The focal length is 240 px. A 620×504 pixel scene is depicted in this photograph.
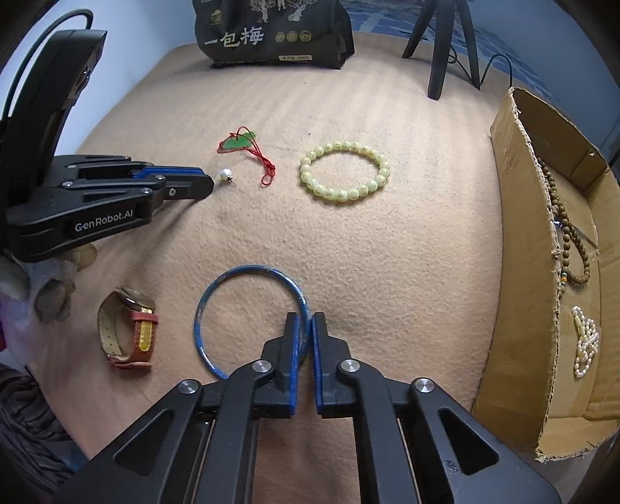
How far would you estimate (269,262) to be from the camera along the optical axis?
140 mm

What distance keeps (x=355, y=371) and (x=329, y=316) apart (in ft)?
0.165

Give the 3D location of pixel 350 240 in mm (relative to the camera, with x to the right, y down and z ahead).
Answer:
(27, -10, 139)

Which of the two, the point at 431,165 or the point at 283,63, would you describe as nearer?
the point at 431,165

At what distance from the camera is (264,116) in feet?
0.649

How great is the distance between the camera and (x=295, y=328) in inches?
4.16

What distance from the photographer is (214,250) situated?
0.148 m

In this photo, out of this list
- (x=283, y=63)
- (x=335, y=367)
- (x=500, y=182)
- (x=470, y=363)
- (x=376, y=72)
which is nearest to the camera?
(x=335, y=367)

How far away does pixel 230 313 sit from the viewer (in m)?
0.132

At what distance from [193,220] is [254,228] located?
0.168 feet

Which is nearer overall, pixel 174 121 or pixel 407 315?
pixel 407 315

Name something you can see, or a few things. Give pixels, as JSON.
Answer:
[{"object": "box", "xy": [515, 310]}, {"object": "blue bangle", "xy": [248, 270]}]

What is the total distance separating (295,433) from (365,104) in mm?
265

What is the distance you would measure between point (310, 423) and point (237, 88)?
0.336 metres

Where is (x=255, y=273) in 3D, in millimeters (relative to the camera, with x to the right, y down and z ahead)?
(-29, 10, 139)

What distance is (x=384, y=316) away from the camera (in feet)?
0.396

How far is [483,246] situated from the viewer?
12.5 cm

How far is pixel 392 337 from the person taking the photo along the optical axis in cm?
11.6
